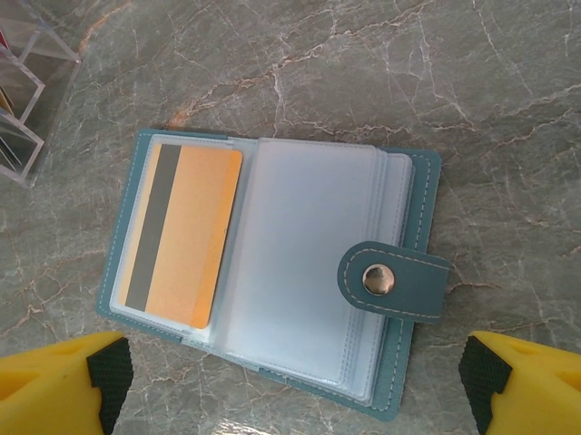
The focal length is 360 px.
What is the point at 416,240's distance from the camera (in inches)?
5.36

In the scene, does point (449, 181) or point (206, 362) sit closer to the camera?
point (449, 181)

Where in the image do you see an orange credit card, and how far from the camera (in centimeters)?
(186, 236), 17.1 centimeters

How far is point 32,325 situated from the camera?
217mm

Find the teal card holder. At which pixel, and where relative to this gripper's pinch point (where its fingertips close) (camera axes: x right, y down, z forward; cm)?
(413, 190), offset (4.6, -4.5, 4.5)

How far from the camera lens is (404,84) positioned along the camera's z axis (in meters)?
0.152

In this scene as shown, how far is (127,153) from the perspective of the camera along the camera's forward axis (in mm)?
210

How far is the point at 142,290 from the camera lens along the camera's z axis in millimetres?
176

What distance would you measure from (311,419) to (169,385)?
7.4 centimetres

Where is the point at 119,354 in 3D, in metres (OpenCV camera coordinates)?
(-0.043, 0.035, 0.088)

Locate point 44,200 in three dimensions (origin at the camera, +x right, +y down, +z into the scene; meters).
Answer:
(-0.164, -0.009, 0.232)

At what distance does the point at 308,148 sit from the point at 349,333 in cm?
7.8

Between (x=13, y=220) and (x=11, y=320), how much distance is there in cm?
6.7

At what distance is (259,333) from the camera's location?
0.148 meters

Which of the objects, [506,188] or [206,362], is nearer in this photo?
[506,188]

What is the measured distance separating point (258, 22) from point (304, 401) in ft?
0.615

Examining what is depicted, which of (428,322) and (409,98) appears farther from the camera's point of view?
(409,98)

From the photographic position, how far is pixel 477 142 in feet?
0.452

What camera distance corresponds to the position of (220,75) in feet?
0.631
